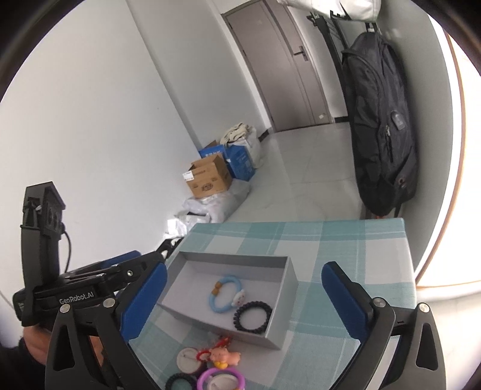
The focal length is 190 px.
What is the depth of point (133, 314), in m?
0.06
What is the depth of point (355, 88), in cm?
26.8
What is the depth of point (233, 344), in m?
0.19
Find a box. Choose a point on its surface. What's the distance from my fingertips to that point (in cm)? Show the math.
Where the fingertips would meet: pixel (246, 259), depth ≈ 12.9 cm
Box: pixel (207, 178), depth ≈ 119.6 cm
Ahead = object depth - fingertip depth = 119.6 - 12.9 = 106.7 cm
Right of the fingertips ≈ -24.6 cm
Down from the fingertips ≈ -23.8 cm
Total distance = √(ahead² + right² + down²) = √(106.7² + (-24.6)² + (-23.8)²) = 112.1 cm
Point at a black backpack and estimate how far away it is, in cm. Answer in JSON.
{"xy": [384, 153], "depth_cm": 30.2}
